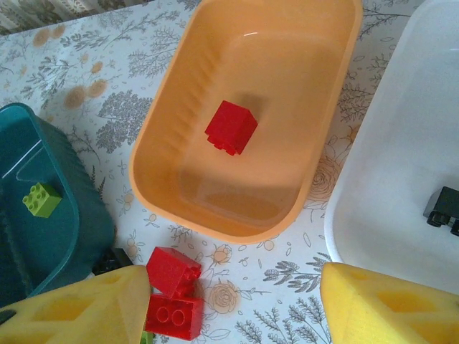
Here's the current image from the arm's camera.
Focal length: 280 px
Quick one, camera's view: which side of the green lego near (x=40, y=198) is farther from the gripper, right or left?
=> left
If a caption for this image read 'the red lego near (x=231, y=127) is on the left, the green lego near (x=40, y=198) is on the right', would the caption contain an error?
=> yes
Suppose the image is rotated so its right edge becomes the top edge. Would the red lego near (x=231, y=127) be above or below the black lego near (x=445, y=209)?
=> below
